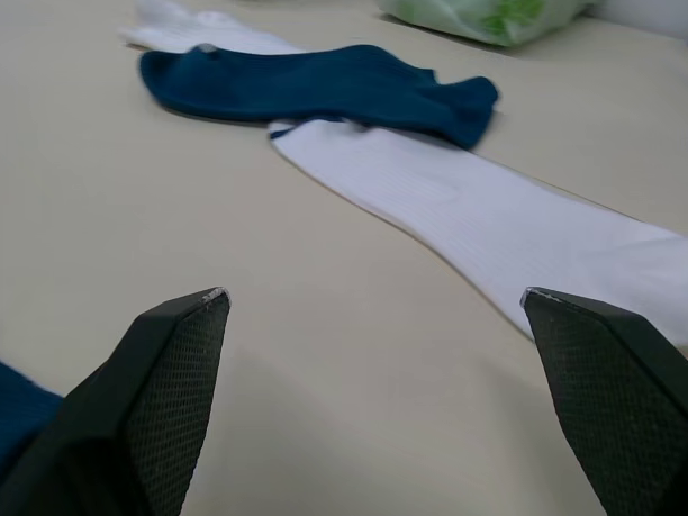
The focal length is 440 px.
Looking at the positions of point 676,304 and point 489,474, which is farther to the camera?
point 676,304

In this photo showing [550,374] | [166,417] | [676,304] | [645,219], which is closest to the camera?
[166,417]

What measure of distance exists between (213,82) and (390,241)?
0.146 m

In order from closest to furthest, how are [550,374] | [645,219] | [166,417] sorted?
[166,417] → [550,374] → [645,219]

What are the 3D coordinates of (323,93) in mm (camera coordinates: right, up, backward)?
(-12, 92, -245)

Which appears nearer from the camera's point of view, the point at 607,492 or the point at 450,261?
the point at 607,492

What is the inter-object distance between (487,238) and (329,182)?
0.238 ft

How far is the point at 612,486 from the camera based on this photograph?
0.070m

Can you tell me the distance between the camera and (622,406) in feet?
0.222

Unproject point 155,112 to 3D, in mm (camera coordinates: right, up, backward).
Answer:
(-101, 78, -232)

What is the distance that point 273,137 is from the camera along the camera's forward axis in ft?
0.733

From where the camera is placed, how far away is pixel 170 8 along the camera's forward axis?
1.071ft

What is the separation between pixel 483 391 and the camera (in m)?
0.122

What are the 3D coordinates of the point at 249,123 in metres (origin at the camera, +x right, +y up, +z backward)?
(-0.051, 0.073, -0.235)

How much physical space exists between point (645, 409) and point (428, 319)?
3.40 inches

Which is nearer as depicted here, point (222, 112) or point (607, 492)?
point (607, 492)

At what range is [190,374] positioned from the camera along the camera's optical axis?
77 mm

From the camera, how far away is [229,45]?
301 millimetres

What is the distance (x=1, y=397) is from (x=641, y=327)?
0.141m

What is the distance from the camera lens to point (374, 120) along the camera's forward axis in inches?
9.19

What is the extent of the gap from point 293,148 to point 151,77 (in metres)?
0.103

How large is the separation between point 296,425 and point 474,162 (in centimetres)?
16.4

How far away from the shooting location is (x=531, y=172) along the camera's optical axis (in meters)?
0.220
